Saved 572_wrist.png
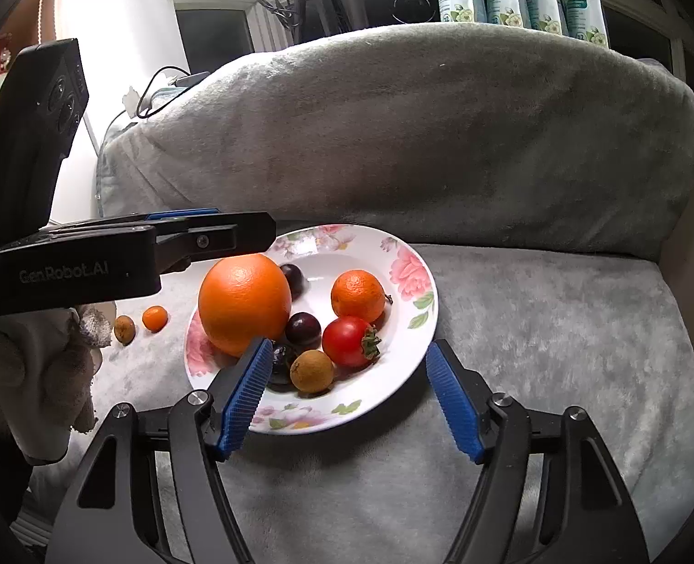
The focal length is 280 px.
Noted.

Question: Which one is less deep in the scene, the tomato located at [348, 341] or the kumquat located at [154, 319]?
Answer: the tomato

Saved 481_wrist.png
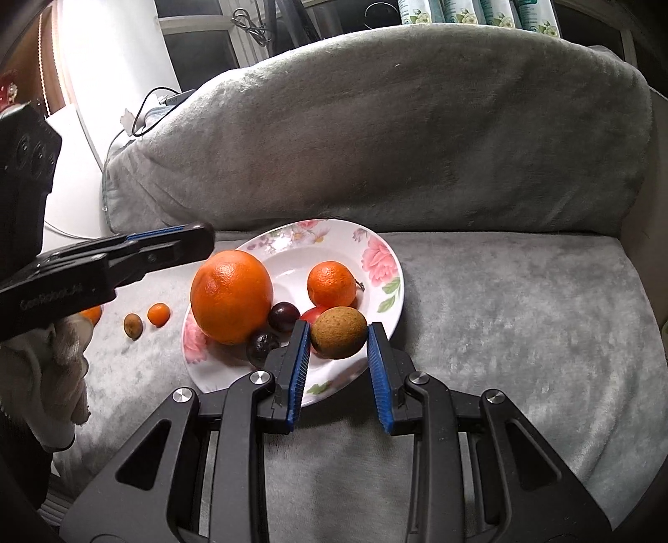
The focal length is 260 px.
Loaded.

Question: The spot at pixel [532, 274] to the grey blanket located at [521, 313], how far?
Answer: about 43 mm

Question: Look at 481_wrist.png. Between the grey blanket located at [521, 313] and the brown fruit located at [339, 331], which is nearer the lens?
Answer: the brown fruit

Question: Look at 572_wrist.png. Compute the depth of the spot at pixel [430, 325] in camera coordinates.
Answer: about 150 mm

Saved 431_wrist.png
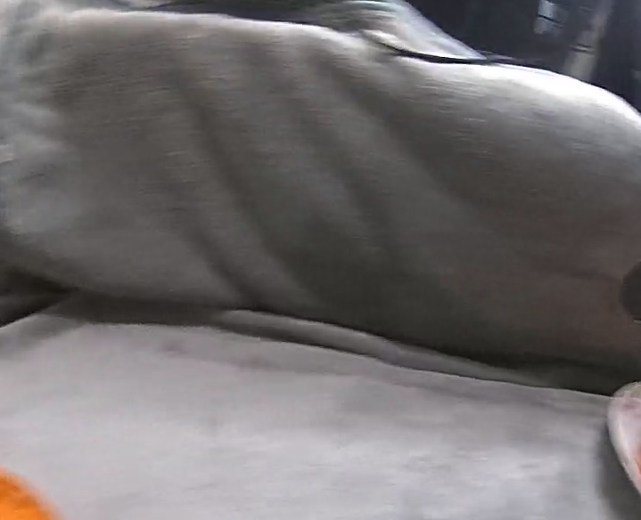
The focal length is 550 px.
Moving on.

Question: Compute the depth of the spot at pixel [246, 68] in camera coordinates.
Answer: about 292 mm

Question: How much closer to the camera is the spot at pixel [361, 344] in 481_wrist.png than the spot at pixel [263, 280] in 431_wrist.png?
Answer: 228 mm

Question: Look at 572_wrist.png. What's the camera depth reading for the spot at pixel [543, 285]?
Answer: about 183 mm

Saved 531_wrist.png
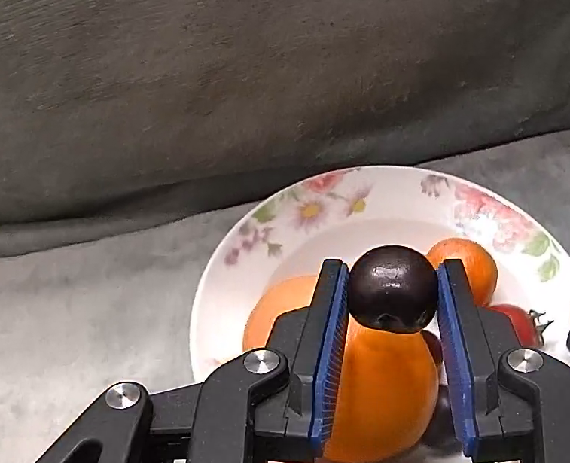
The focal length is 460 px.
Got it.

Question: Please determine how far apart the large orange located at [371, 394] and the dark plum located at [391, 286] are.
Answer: about 48 mm

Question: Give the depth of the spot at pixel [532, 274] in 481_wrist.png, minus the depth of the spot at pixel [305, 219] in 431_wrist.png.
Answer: -156 mm

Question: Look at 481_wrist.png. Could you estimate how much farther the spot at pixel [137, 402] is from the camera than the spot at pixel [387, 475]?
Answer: about 62 mm

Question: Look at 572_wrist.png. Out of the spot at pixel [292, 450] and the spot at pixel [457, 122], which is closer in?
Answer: the spot at pixel [292, 450]

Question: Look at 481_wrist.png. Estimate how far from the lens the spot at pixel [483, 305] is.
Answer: about 163 mm

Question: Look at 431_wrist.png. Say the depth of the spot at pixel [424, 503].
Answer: about 241 mm

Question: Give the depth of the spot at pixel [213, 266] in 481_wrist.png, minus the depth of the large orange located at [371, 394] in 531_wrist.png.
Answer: 32 mm

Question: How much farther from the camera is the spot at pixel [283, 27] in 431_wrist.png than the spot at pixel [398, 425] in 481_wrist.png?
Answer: 230 mm

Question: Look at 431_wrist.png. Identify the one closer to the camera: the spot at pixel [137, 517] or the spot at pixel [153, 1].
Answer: the spot at pixel [137, 517]

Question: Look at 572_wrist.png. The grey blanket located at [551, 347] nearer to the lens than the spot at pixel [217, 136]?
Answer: yes

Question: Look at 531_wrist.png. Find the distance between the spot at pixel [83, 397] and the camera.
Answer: about 194 mm

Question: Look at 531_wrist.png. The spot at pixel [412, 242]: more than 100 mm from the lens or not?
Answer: yes

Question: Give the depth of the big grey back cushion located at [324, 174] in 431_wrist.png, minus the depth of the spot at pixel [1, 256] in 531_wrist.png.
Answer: 67 mm

